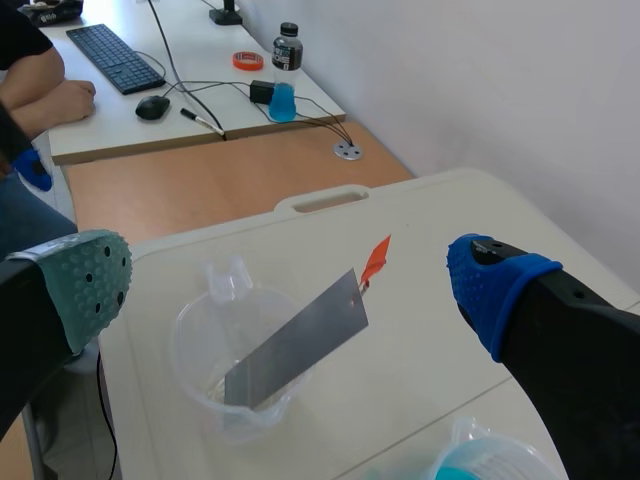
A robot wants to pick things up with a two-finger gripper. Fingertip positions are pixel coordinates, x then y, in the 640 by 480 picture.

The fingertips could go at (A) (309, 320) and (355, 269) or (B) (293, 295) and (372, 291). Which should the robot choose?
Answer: B

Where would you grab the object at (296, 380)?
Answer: [[246, 297], [383, 323]]

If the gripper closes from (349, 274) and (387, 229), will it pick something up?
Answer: No

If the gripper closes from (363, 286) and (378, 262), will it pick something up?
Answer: No

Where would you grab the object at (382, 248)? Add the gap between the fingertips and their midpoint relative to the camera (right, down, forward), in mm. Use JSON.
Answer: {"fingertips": [[355, 265], [387, 282]], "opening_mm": 35, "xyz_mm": [43, 35, 375]}

